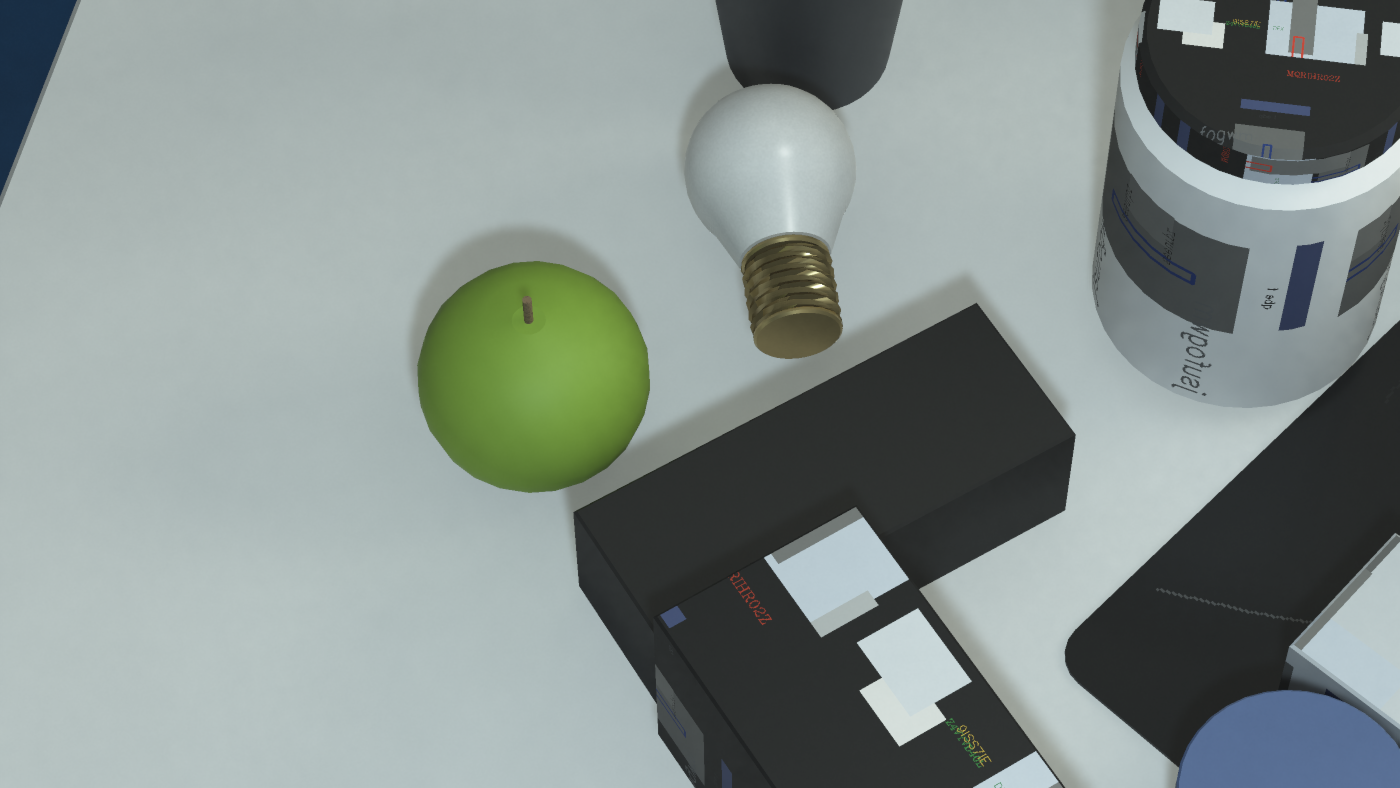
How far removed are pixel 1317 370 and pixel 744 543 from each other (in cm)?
17.4

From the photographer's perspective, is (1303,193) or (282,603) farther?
(282,603)

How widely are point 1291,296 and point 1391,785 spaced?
13.5 cm

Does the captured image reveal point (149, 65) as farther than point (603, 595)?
Yes

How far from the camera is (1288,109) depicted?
0.996m

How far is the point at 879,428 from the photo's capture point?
104.5 centimetres

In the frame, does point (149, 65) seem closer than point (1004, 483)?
No

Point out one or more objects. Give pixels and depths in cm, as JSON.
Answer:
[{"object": "bulb", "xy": [776, 208], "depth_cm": 108.5}]

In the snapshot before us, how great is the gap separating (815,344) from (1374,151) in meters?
0.172

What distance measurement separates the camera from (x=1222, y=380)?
42.43 inches

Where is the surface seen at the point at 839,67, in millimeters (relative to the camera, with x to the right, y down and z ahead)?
(40, -94, 1129)

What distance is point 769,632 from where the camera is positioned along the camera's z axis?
0.985 m

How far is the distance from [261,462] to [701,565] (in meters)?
0.142

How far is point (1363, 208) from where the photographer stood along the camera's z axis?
101.4cm

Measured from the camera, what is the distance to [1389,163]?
39.73 inches

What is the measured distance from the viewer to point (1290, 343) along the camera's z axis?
1.061 meters

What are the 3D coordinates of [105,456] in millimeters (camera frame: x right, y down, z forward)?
(-166, 17, 1093)

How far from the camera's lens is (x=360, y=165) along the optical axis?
114.3 centimetres
